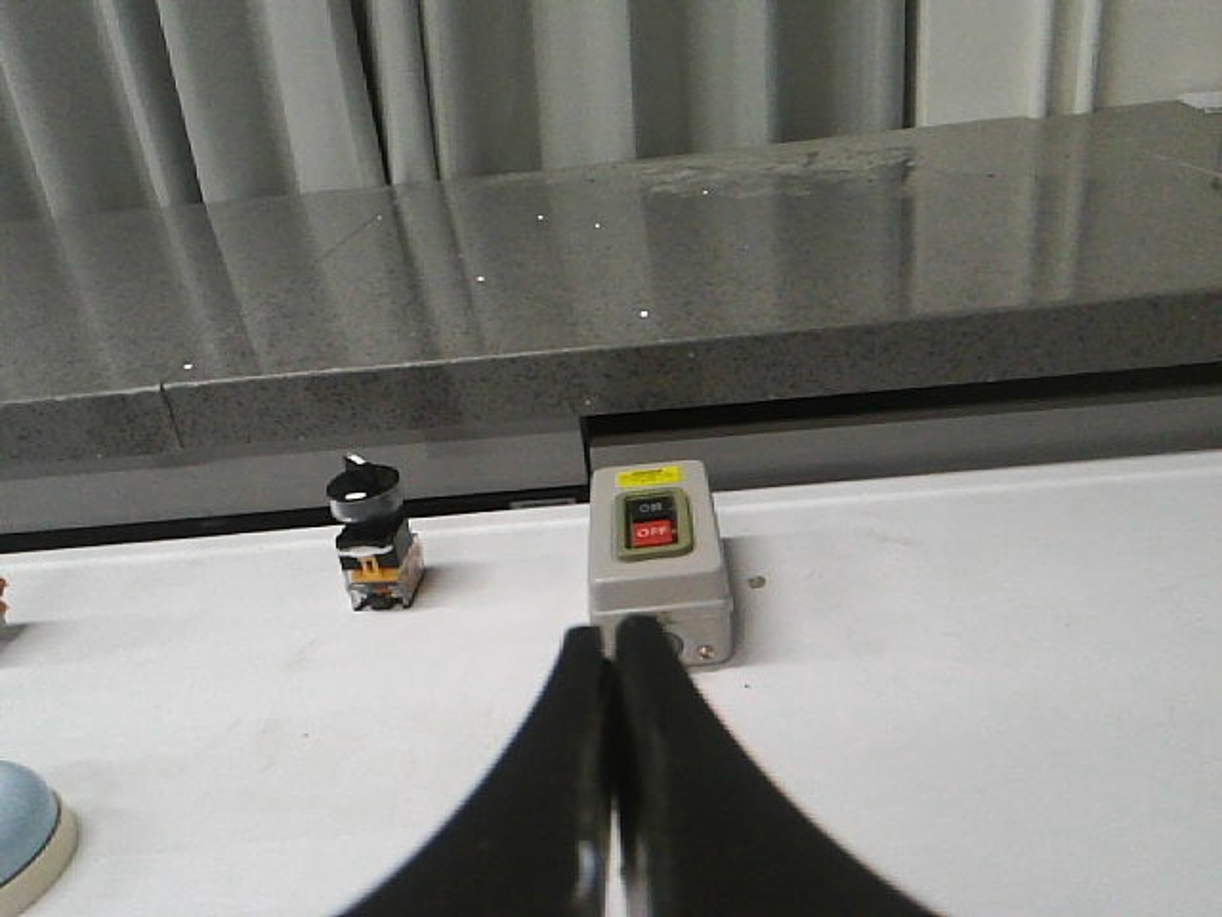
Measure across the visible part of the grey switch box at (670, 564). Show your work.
Real size: about 5.6 cm
Edge pixels: (589, 569), (725, 561)
Size in the image = sqrt((725 - 589)^2 + (569 - 561)^2) = 136 px
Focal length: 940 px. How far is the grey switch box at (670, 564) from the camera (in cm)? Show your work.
Depth = focal length * real size / size in the image = 940 * 5.6 / 136 = 38.7 cm
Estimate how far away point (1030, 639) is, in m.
0.39
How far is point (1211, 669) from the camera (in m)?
0.37
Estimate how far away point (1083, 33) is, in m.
0.99
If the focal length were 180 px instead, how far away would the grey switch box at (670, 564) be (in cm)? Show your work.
Depth = focal length * real size / size in the image = 180 * 5.6 / 136 = 7.4 cm
